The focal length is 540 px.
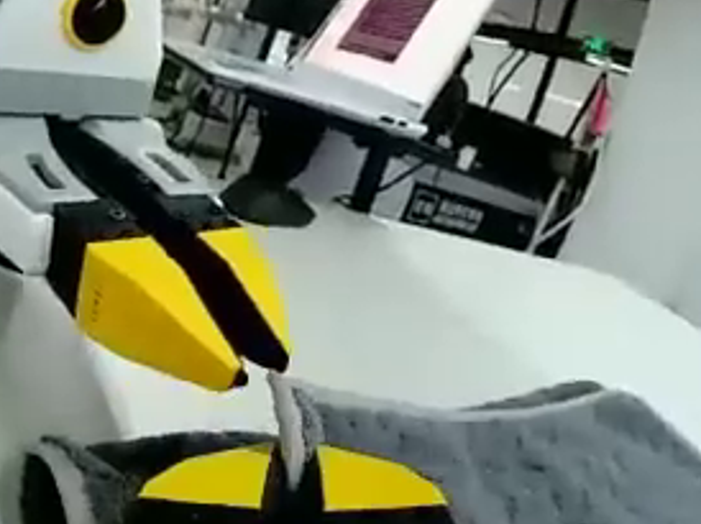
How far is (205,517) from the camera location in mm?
80

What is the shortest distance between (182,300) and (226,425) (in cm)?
9.9

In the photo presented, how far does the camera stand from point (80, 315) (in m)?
0.134

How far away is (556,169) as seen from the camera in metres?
2.699

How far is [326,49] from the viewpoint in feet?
2.530

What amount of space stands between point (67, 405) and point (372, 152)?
65.3 cm

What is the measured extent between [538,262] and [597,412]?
2.162ft

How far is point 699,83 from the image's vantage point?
7.651 ft

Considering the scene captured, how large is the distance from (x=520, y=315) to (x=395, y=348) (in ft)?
0.794

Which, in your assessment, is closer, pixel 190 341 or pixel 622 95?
pixel 190 341

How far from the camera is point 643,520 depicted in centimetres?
21.0

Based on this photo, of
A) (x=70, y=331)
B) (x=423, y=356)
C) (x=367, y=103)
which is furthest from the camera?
(x=367, y=103)

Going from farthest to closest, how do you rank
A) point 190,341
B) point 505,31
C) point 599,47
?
point 505,31
point 599,47
point 190,341

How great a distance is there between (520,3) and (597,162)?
196.7cm

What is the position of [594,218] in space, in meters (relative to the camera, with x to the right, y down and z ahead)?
(1.344, -0.205, 2.748)

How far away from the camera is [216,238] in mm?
162

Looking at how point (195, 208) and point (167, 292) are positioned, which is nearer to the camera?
point (167, 292)

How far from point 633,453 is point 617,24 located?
3.877 metres

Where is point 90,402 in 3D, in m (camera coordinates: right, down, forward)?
(-0.098, 0.057, 0.187)

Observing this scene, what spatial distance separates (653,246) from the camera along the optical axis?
2503 millimetres

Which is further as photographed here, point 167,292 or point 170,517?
point 167,292

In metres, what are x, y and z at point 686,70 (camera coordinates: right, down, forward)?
(1.855, -0.951, 2.377)

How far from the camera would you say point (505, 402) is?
304 mm
